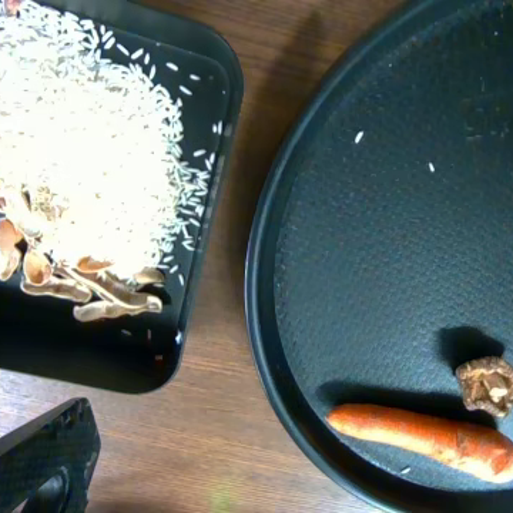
Relative to the orange carrot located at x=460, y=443, is the gripper positioned on the left or the right in this image?
left

Considering only down and up in the image, which one backs the gripper off from the orange carrot?
up

